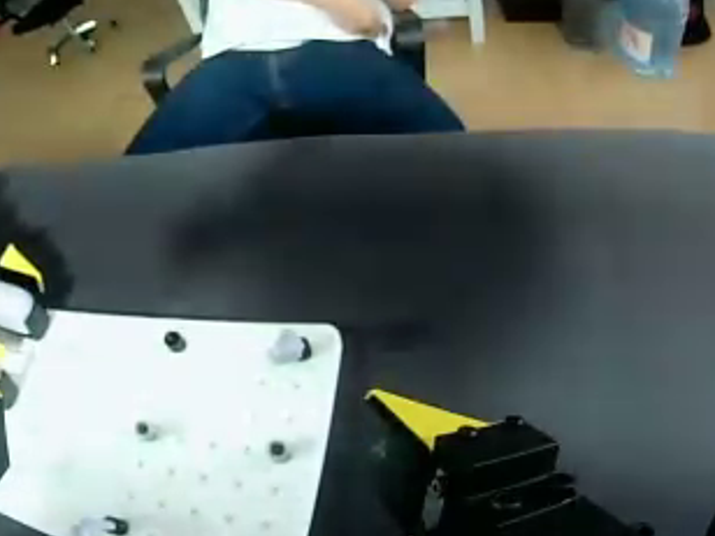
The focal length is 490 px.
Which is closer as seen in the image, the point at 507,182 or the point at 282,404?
the point at 282,404

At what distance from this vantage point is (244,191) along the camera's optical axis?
37.6 cm

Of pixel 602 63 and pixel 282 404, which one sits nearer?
pixel 282 404

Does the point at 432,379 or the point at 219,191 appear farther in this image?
the point at 219,191

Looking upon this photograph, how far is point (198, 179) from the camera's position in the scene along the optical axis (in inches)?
15.45

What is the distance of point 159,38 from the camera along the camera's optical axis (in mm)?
2232

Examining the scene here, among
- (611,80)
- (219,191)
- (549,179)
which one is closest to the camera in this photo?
(549,179)

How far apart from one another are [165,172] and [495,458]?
398 millimetres

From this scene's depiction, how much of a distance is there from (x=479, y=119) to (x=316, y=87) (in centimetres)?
80.7

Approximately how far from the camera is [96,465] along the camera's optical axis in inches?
9.69

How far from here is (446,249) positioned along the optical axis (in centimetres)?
31.8

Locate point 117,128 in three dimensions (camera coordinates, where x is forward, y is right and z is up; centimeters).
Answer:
(178.7, -96.7, 57.9)

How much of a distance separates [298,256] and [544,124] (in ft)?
4.412

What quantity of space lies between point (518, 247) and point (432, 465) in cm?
25.0

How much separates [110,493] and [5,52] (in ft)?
12.929

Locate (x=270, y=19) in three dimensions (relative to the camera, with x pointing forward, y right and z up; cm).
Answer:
(89.8, -15.2, 50.2)

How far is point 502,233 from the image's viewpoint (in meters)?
0.320

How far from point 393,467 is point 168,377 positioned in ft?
0.719

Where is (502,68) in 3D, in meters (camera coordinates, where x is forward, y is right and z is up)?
(1.624, 0.563, 0.681)

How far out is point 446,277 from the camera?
0.307m

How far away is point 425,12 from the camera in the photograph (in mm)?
1822

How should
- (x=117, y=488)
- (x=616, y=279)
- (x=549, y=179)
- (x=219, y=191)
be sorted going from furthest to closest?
(x=219, y=191)
(x=549, y=179)
(x=616, y=279)
(x=117, y=488)

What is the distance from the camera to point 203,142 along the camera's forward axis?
0.847m
